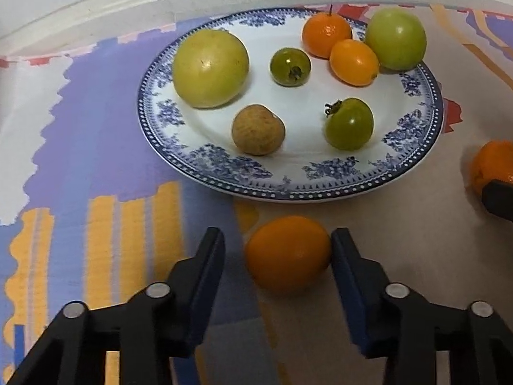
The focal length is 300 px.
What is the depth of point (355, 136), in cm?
15.6
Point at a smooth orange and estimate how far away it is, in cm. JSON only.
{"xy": [289, 250], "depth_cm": 10.5}
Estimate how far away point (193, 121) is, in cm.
17.6
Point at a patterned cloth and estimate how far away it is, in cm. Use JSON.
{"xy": [59, 205], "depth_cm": 14.4}
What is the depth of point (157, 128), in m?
0.166
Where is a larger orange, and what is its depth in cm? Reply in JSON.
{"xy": [324, 29], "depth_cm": 21.1}
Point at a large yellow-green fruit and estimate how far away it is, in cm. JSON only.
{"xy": [209, 68], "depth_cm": 16.1}
